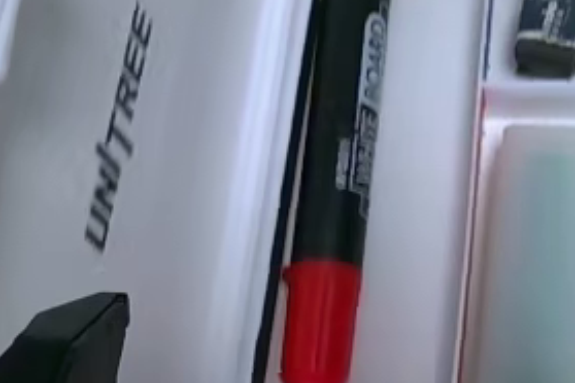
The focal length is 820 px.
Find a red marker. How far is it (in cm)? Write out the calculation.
Pixel: (324, 274)
Opposite edges: (303, 166), (370, 174)
Apparent size = sqrt((370 - 303)^2 + (174 - 166)^2) = 67 px
Real size ≈ 1.7 cm
Depth = focal length * real size / apparent size = 820 * 1.7 / 67 = 20.8 cm
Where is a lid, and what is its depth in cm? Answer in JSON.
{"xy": [118, 143], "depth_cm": 16.4}
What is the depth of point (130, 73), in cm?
16.8
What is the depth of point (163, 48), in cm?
17.8
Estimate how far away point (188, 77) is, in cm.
18.6
